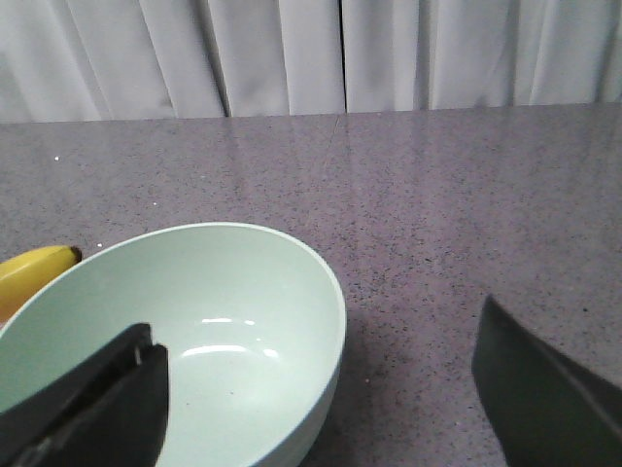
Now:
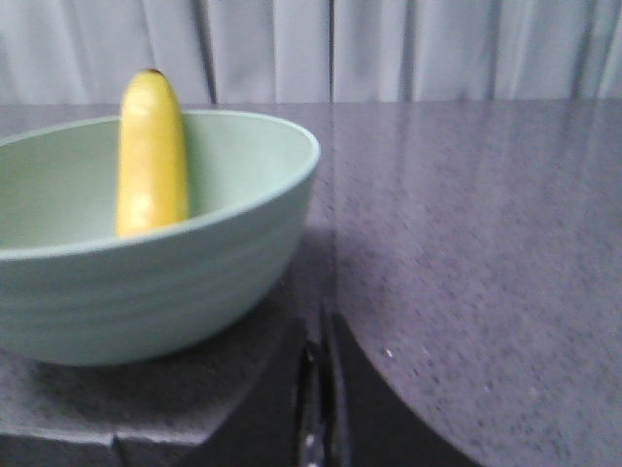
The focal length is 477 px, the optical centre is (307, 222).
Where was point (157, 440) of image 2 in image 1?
out of view
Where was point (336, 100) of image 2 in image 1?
[351, 110]
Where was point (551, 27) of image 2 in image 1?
[575, 29]
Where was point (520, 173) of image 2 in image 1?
[541, 225]
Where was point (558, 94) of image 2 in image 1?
[580, 98]
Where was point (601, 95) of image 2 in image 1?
out of view
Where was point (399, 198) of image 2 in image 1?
[421, 266]
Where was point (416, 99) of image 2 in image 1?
[433, 107]
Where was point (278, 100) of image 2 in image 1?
[292, 113]
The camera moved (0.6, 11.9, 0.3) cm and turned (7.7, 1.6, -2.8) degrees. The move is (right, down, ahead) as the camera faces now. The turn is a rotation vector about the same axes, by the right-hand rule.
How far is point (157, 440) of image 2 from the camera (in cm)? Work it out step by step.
Same point in image 1: out of view, so can't triangulate
Depth by eye ≈ 20.3 cm
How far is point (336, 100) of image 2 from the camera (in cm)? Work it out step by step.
Same point in image 1: (351, 110)
Lens distortion: small
With the camera's turn undone = (351, 110) rotated by (-7.7, -1.6, 2.8) degrees = (341, 178)
Disparity in y = 178 - 100 = 78 px
Pixels from centre = 178 - 222 = -44 px
Depth = (focal length · move down - pixels from centre · move ahead) / disparity = (477 · 11.9 - (-44) · 0.3) / 78 = (5676.3 - (-13.2)) / 78 = 5689.5 / 78 = 72.9 cm
